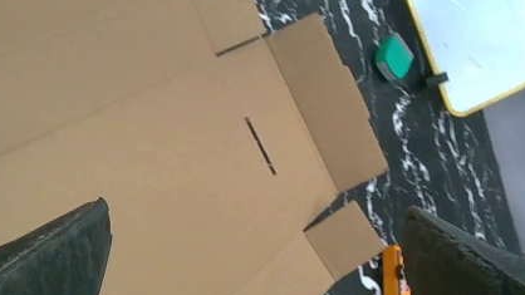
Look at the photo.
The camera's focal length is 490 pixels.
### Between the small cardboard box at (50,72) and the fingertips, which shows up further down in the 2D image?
In the 2D image, the fingertips appear further down.

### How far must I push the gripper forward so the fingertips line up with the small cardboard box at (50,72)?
182 mm in the pointing direction.

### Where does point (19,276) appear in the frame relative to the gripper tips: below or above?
Point (19,276) appears below the gripper tips in the frame.

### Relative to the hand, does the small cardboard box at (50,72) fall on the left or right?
Left, no doubt.

